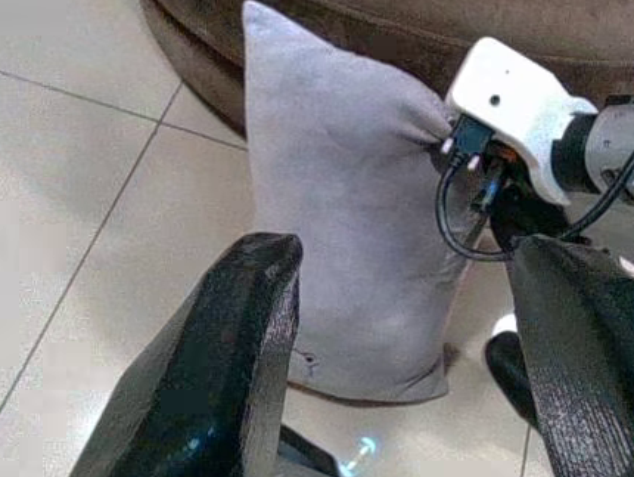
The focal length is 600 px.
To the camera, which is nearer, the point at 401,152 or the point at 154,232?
the point at 401,152

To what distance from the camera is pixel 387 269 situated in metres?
0.484

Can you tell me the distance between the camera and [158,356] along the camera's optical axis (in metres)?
0.070

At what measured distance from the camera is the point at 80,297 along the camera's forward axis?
694mm

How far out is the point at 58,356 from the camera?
66.7cm

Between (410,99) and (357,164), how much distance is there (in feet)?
0.211

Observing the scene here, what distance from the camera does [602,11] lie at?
0.442 metres

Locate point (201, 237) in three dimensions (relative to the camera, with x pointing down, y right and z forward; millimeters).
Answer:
(-2, -136, 725)

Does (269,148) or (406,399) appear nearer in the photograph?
(269,148)

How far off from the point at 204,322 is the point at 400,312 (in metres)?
0.458

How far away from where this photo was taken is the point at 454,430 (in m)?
0.675

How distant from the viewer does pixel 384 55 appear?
1.629ft

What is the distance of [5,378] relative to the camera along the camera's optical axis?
0.656 metres

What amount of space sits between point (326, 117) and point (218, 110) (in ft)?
1.260

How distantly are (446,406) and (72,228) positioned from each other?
0.481m

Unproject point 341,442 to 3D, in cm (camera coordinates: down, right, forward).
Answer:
(22.2, 2.8, 67.0)

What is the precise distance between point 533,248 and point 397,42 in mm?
411

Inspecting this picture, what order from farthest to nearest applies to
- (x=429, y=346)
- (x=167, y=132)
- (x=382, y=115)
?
(x=167, y=132), (x=429, y=346), (x=382, y=115)

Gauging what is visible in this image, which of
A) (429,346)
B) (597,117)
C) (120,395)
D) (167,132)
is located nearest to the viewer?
(120,395)

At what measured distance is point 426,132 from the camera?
41.7 cm

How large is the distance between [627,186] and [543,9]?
8.14 inches

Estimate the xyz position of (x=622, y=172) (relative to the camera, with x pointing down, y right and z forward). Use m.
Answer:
(-0.033, 0.152, 0.287)

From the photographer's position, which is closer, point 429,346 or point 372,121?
point 372,121
